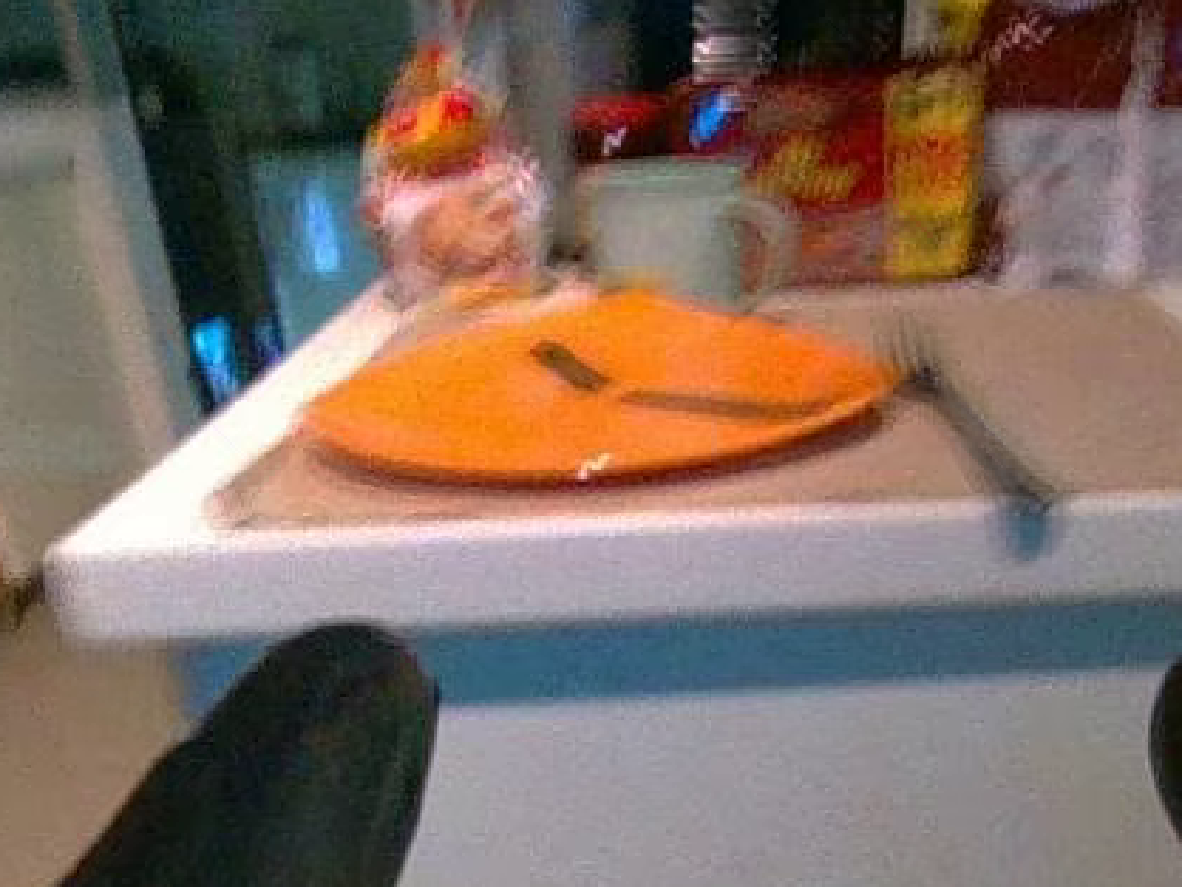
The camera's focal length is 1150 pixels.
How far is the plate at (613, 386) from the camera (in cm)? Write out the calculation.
True size ≈ 23.5 cm
Edges: (301, 421), (872, 358)
Size in pixels = sqrt((872 - 301)^2 + (421 - 358)^2) = 574 px
Distance from the camera = focal length * true size / size in pixels = 1150 * 23.5 / 574 = 47.1 cm
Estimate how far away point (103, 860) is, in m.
0.07
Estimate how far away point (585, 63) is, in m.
0.75
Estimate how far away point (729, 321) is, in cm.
55.7
